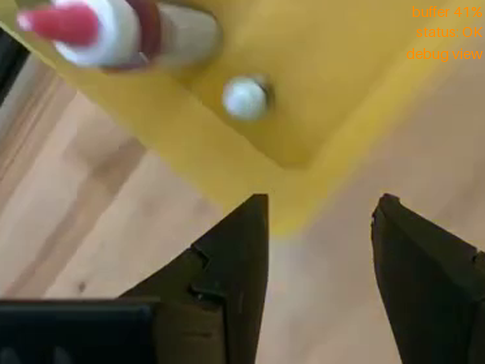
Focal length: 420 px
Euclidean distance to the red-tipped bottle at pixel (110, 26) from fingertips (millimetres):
101
